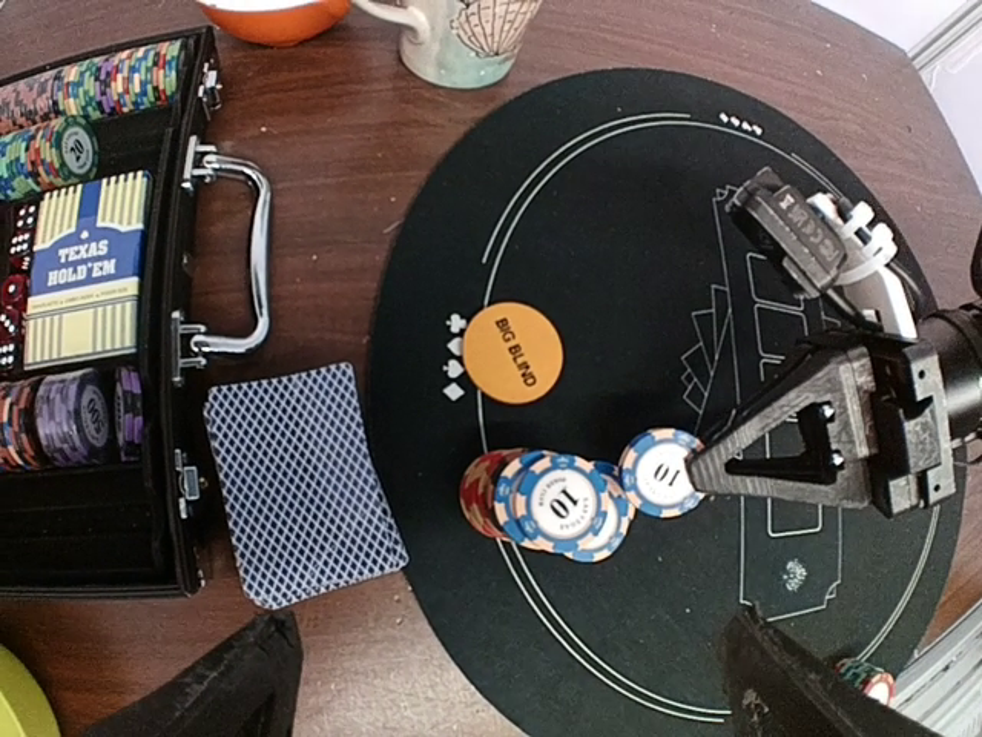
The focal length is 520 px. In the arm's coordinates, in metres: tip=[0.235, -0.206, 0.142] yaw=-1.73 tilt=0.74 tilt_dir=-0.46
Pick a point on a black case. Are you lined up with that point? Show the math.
Black case: pixel (100, 530)
Going straight down, the gripper lands at: (438, 576)
Gap right in the image ~ -0.157 m
Gap up in the image ~ 0.008 m
Image right, in the arm's axes = (cos(yaw), sin(yaw)) = (cos(-1.73), sin(-1.73)) = (-0.159, -0.987)
Image up, in the arm's axes = (-sin(yaw), cos(yaw)) = (0.987, -0.159)
Move = gap right * image right + gap up * image up = -0.157 * (-0.159, -0.987) + 0.008 * (0.987, -0.159) = (0.033, 0.154) m
Target = tip + move = (0.235, -0.206) + (0.033, 0.154) = (0.268, -0.052) m
Length of the move = sqrt(0.033**2 + 0.154**2) = 0.157 m
Lined up (within 0.02 m)? 0.157 >= 0.02, so no
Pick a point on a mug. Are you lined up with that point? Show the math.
Mug: pixel (462, 45)
Going straight down, the gripper lands at: (438, 576)
Gap right in the image ~ -0.005 m (measured in the arm's xy plane; from this camera angle, the point appears right of the landing spot)
Gap up in the image ~ 0.266 m
Image right, in the arm's axes = (cos(yaw), sin(yaw)) = (cos(-1.73), sin(-1.73)) = (-0.159, -0.987)
Image up, in the arm's axes = (-sin(yaw), cos(yaw)) = (0.987, -0.159)
Move = gap right * image right + gap up * image up = -0.005 * (-0.159, -0.987) + 0.266 * (0.987, -0.159) = (0.263, -0.037) m
Target = tip + move = (0.235, -0.206) + (0.263, -0.037) = (0.498, -0.243) m
Length of the move = sqrt(0.263**2 + (-0.037)**2) = 0.266 m
Lined up (within 0.02 m)? 0.266 >= 0.02, so no
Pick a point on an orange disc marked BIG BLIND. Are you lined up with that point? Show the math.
Orange disc marked BIG BLIND: pixel (513, 346)
Going straight down, the gripper lands at: (438, 576)
Gap right in the image ~ 0.033 m
Gap up in the image ~ 0.107 m
Image right, in the arm's axes = (cos(yaw), sin(yaw)) = (cos(-1.73), sin(-1.73)) = (-0.159, -0.987)
Image up, in the arm's axes = (-sin(yaw), cos(yaw)) = (0.987, -0.159)
Move = gap right * image right + gap up * image up = 0.033 * (-0.159, -0.987) + 0.107 * (0.987, -0.159) = (0.100, -0.050) m
Target = tip + move = (0.235, -0.206) + (0.100, -0.050) = (0.335, -0.256) m
Length of the move = sqrt(0.100**2 + (-0.050)**2) = 0.112 m
Lined up (within 0.02 m)? 0.112 >= 0.02, so no
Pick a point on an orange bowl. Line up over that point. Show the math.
Orange bowl: pixel (261, 22)
Going straight down, the gripper lands at: (438, 576)
Gap right in the image ~ -0.116 m
Gap up in the image ~ 0.267 m
Image right, in the arm's axes = (cos(yaw), sin(yaw)) = (cos(-1.73), sin(-1.73)) = (-0.159, -0.987)
Image up, in the arm's axes = (-sin(yaw), cos(yaw)) = (0.987, -0.159)
Move = gap right * image right + gap up * image up = -0.116 * (-0.159, -0.987) + 0.267 * (0.987, -0.159) = (0.282, 0.072) m
Target = tip + move = (0.235, -0.206) + (0.282, 0.072) = (0.517, -0.134) m
Length of the move = sqrt(0.282**2 + 0.072**2) = 0.291 m
Already lined up (within 0.02 m)? 0.291 >= 0.02, so no
